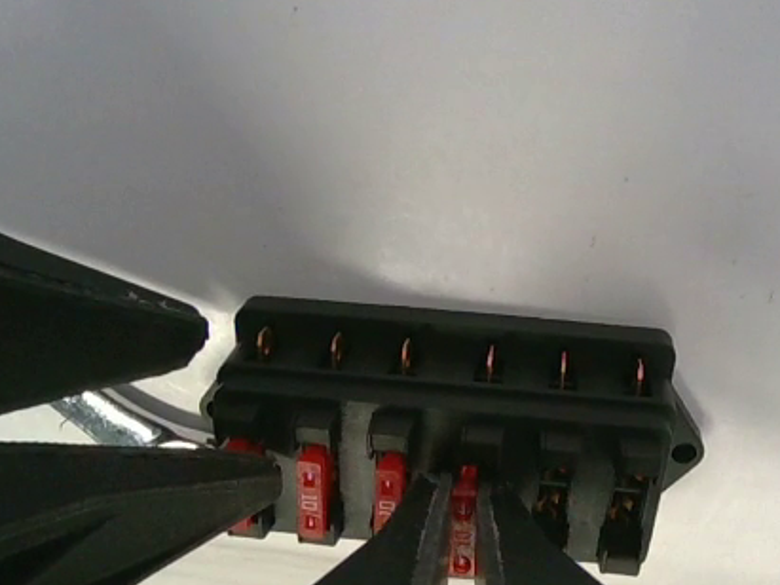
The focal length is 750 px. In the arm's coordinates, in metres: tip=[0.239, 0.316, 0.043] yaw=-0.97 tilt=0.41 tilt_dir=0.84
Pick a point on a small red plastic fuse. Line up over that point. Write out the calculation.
Small red plastic fuse: pixel (315, 458)
Going straight down, the gripper lands at: (464, 425)
Gap right in the picture ≈ -0.025 m
Gap up in the picture ≈ 0.008 m (measured parallel to the ground, though from here the point appears below the landing spot)
Picture right, in the arm's axes = (cos(yaw), sin(yaw)) = (cos(-0.97), sin(-0.97)) = (0.565, -0.825)
Picture up, in the arm's axes = (-sin(yaw), cos(yaw)) = (0.825, 0.565)
Move = gap right × picture right + gap up × picture up = -0.025 × (0.565, -0.825) + 0.008 × (0.825, 0.565) = (-0.008, 0.025) m
Goal = tip + move = (0.239, 0.316) + (-0.008, 0.025) = (0.231, 0.341) m
Distance to move = √((-0.008)² + 0.025²) = 0.026 m
Lined up already (within 0.02 m)? 0.026 ≥ 0.02, so no
